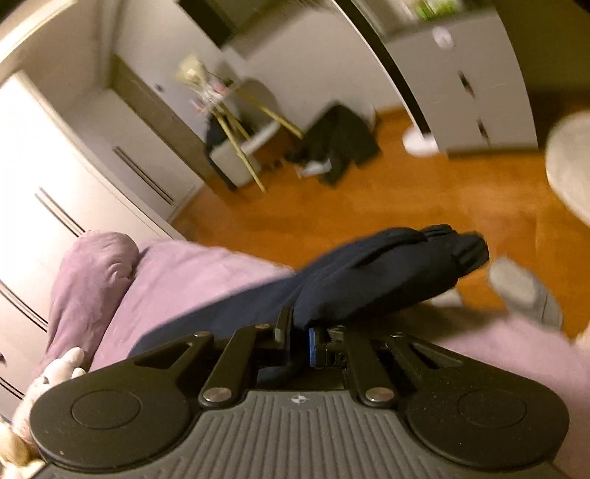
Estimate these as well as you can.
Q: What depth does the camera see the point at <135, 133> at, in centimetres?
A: 304.0 centimetres
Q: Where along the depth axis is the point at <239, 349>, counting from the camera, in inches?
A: 3.0 inches
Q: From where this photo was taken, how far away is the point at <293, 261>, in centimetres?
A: 120.4 centimetres
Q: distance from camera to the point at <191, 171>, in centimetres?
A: 360.4 centimetres
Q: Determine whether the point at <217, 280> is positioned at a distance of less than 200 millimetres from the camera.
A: No
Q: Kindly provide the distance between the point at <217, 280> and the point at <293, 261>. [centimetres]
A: 85.8 centimetres
